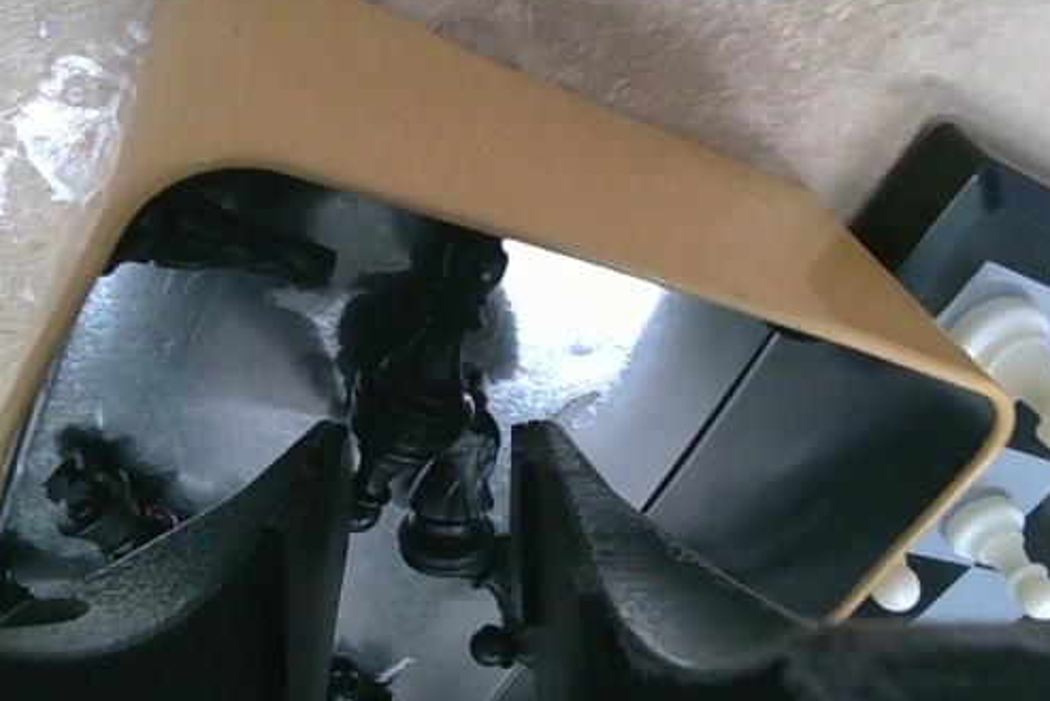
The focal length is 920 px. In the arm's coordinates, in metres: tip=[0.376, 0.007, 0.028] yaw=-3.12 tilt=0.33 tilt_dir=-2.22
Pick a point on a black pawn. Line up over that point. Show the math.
Black pawn: at (412, 388)
Where the gripper would land: (442, 440)
Gap right in the picture ≈ -0.005 m
Gap up in the picture ≈ 0.011 m
Picture right, in the arm's axes = (cos(yaw), sin(yaw)) = (cos(-3.12), sin(-3.12)) = (-1.000, -0.022)
Picture up, in the arm's axes = (-sin(yaw), cos(yaw)) = (0.022, -1.000)
Move = gap right * picture right + gap up * picture up = -0.005 * (-1.000, -0.022) + 0.011 * (0.022, -1.000) = (0.005, -0.011) m
Goal = tip + move = (0.376, 0.007) + (0.005, -0.011) = (0.381, -0.004) m
Distance to move = sqrt(0.005^2 + (-0.011)^2) = 0.012 m
Already lined up (within 0.02 m)? 0.012 < 0.02, so yes
